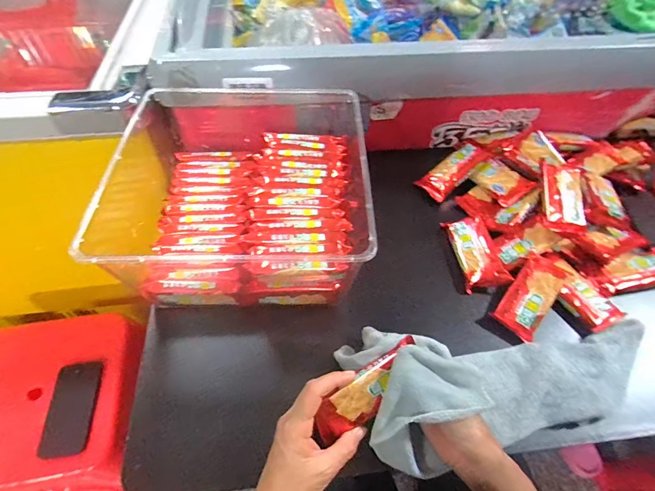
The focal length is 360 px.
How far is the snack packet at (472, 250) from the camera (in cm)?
51.6
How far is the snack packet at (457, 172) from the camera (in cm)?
59.9
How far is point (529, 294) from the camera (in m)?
0.466
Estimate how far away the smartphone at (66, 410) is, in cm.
60.7
